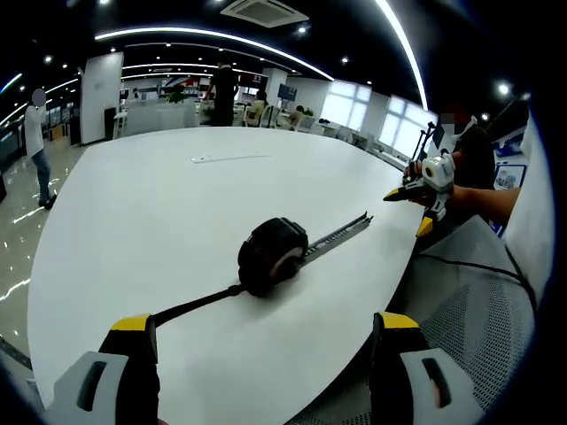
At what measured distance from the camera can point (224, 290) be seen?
212mm

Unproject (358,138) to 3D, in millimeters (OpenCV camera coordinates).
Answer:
(2048, -2079, 3932)

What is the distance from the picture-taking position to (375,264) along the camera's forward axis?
30.8 centimetres

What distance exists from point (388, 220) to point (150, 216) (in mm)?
587

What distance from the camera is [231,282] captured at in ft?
0.735

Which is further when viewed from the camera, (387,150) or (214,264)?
(387,150)

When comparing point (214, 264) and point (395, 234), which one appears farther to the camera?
point (395, 234)

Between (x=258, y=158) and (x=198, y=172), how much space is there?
24.5cm

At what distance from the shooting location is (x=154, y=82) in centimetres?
384.7

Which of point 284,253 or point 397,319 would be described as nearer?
point 397,319

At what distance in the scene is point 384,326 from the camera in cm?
7.4

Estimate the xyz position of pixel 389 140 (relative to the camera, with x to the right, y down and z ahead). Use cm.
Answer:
(343.2, -249.1, 445.5)

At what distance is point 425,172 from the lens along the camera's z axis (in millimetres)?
313

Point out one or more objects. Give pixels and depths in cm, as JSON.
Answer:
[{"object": "case", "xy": [272, 255], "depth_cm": 18.7}]

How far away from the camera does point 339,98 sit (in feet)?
16.791

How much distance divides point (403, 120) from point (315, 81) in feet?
11.239

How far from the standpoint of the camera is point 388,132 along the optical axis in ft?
14.460

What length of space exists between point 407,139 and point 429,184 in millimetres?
5590
